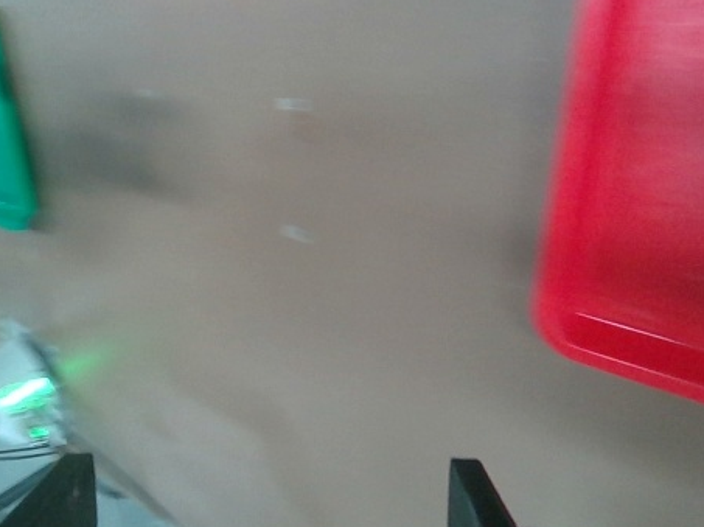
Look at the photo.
Prompt: Find the gripper displacement, left-right and up-down in the camera view, that aligns it with the red tray at (675, 283). Use centimeters.
Response: 26.1 centimeters right, 0.8 centimeters up

Prompt: Estimate how far from the lens the red tray at (675, 283) is. Use centimeters.
Response: 41.3 centimeters

